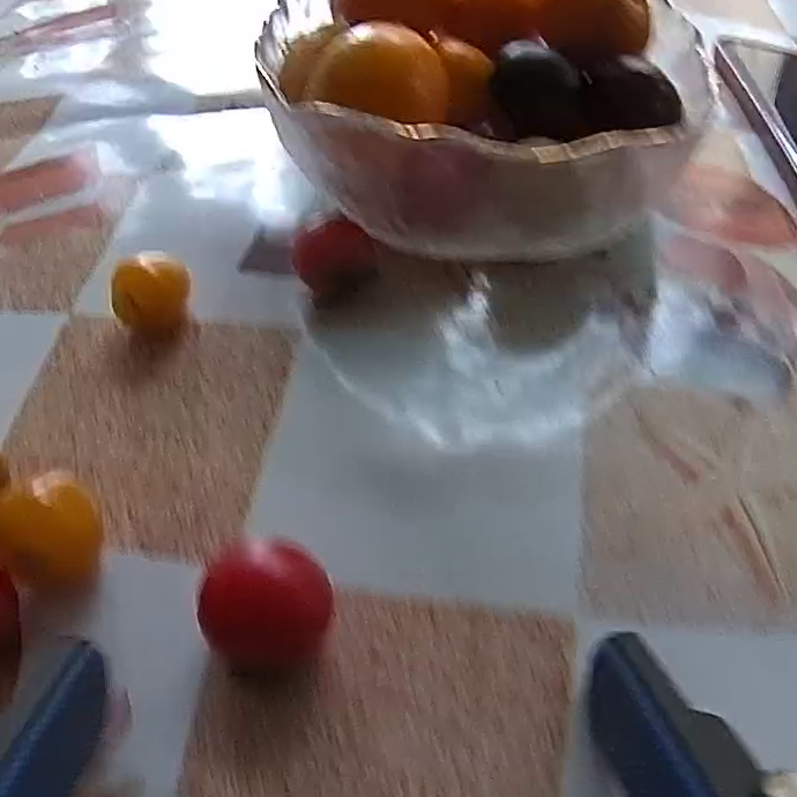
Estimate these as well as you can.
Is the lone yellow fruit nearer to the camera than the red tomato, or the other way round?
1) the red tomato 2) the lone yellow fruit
1
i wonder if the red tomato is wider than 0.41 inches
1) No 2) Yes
2
